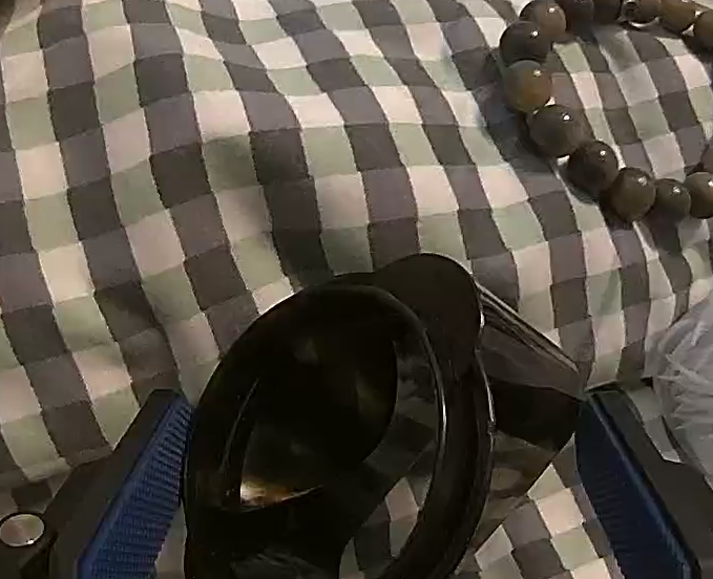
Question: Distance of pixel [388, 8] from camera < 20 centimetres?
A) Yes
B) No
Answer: A)

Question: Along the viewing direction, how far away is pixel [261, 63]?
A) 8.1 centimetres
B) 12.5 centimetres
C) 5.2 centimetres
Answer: B)

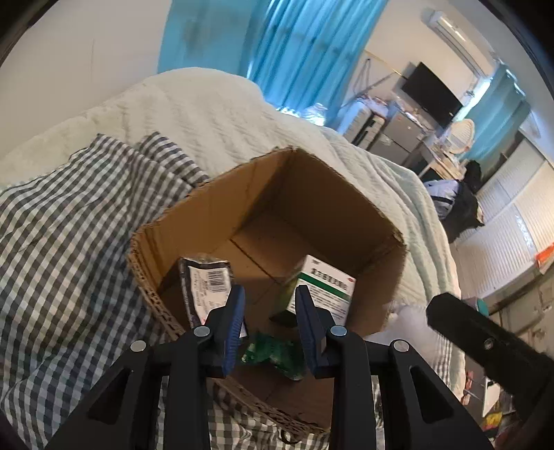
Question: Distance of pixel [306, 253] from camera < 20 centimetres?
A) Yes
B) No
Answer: B)

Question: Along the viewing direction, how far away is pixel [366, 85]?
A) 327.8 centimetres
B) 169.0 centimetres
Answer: B)

